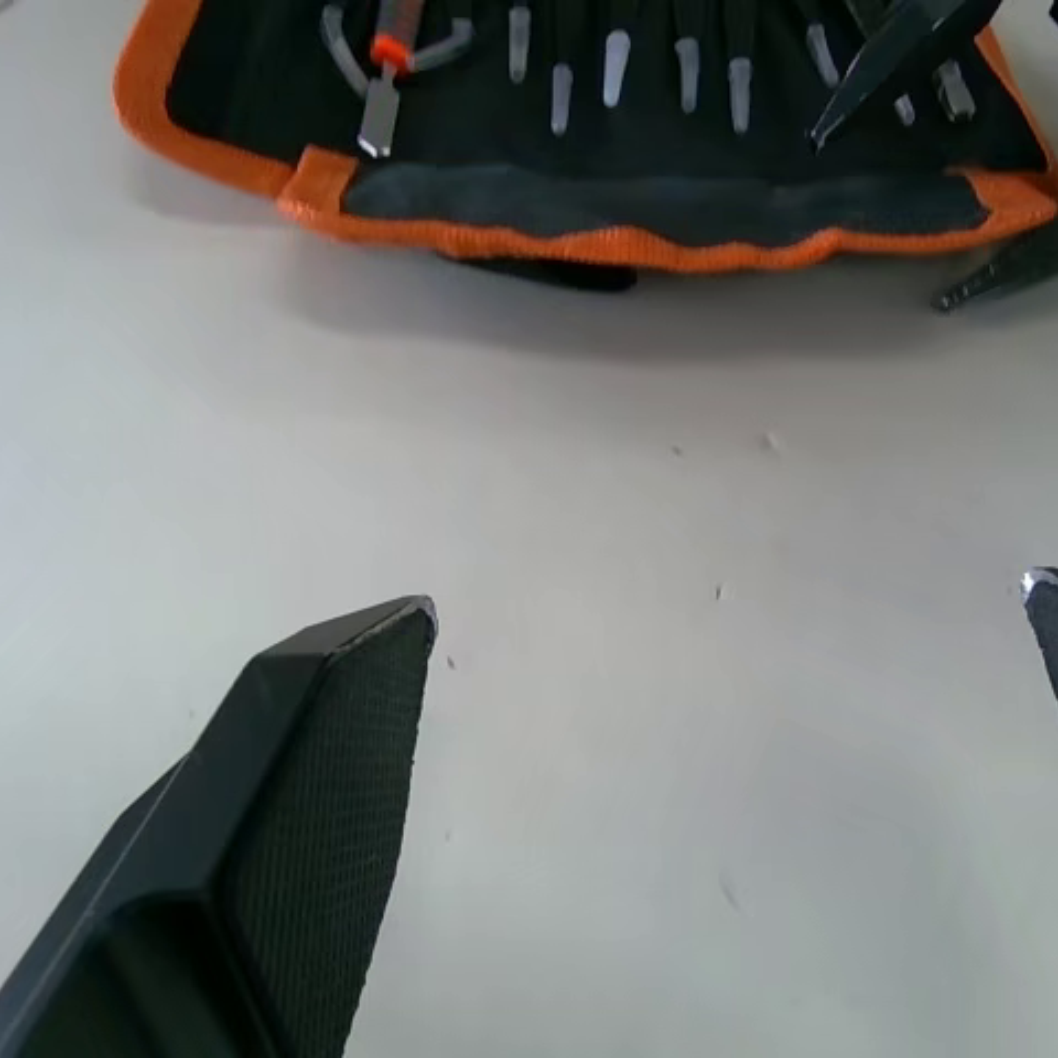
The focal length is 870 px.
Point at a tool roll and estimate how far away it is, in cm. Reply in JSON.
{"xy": [543, 197], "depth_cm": 16.8}
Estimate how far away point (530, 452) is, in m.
0.16
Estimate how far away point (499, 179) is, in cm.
17.1
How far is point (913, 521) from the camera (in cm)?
16.1
